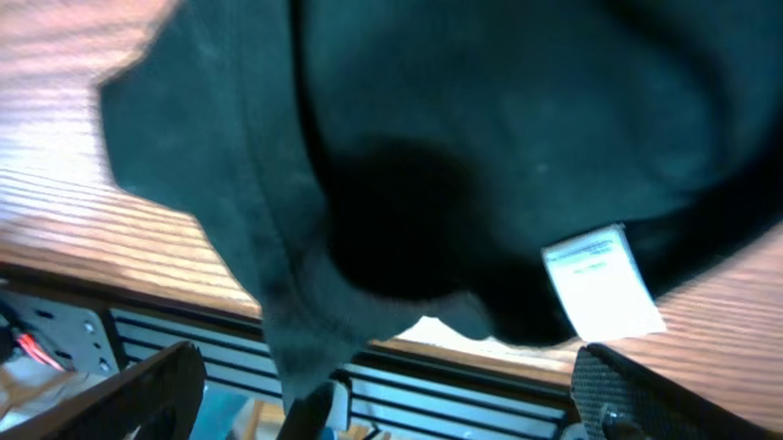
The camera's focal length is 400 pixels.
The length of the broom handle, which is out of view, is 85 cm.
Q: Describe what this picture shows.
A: A blurry close-up shows dark fabric with a small white tag lying on a wood-grain surface, with dark gripper tips at the lower edge and a metal frame below.
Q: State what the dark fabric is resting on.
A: The dark fabric is on a wood-grain surface.
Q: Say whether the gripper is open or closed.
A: It is open.
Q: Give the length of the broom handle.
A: 85 cm
Q: I'm curious how wide the white label @ x=601, y=284 is. Use centimetres. Just the number.
A: 2.7
Q: How far is the white label @ x=601, y=284 from where the picture was taken in centimetres? Just the number.
A: 13.3
